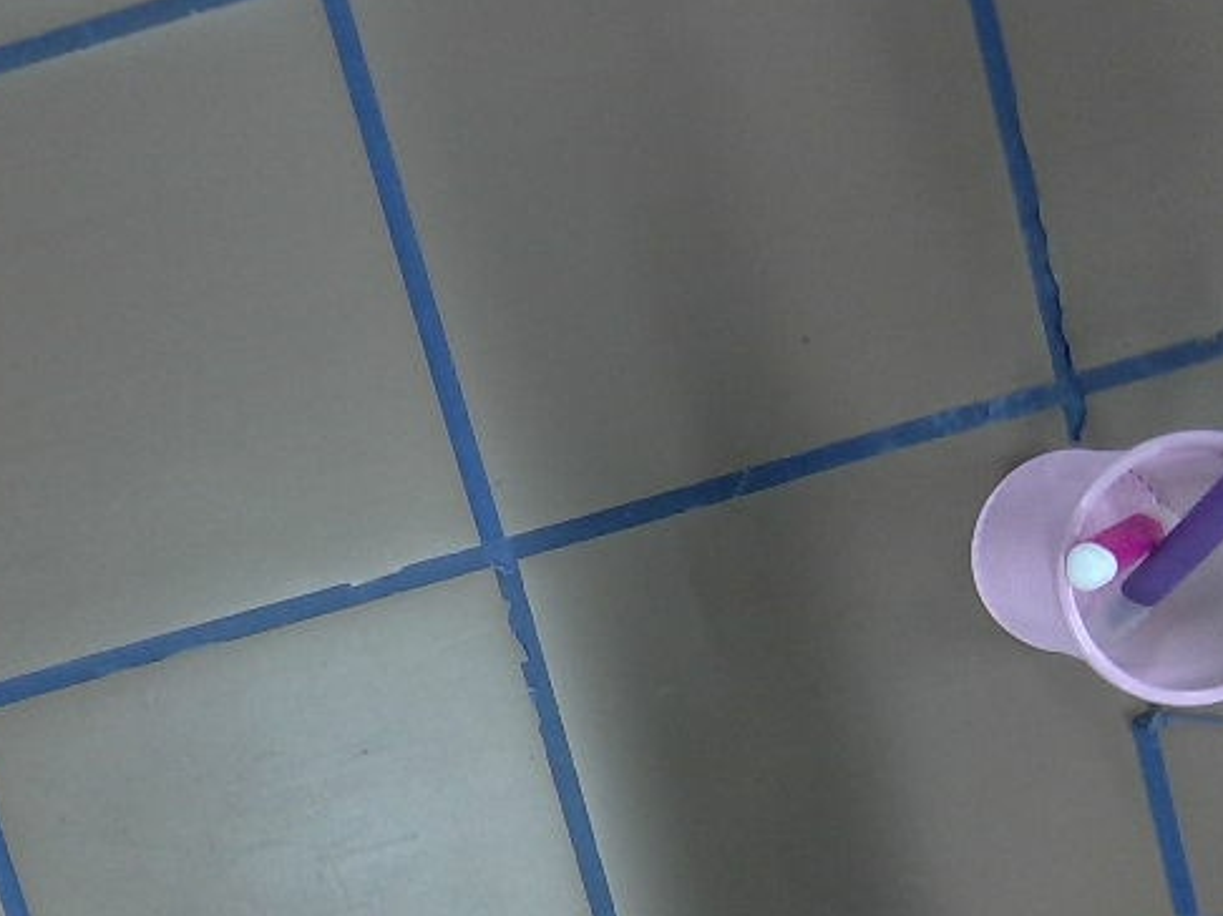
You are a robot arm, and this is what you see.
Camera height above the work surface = 18.9 inches
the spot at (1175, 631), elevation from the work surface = 1.8 inches
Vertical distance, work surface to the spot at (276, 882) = 0.0 inches
